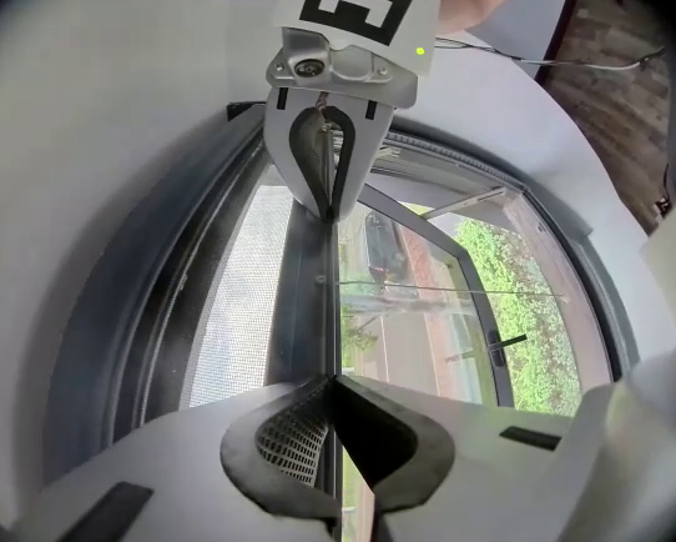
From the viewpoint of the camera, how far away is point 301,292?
125 millimetres

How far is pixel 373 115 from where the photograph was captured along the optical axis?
110 millimetres

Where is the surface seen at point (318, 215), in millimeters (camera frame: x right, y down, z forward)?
(-16, -46, 152)

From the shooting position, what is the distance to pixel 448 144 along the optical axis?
40.4 cm

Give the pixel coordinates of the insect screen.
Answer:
(231,306)

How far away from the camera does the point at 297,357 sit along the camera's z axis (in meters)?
0.106

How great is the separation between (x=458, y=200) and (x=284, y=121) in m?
0.579

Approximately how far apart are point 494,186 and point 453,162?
178 mm

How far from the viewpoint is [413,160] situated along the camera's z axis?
412mm

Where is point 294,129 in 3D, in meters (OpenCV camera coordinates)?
(-0.030, -0.104, 0.119)

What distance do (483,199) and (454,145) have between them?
0.199 metres

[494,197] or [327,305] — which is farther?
[494,197]

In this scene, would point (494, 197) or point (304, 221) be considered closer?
point (304, 221)

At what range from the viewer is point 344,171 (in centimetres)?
13.7

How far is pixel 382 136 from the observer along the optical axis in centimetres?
11.9

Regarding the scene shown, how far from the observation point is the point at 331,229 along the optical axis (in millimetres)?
151

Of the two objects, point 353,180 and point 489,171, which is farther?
point 489,171
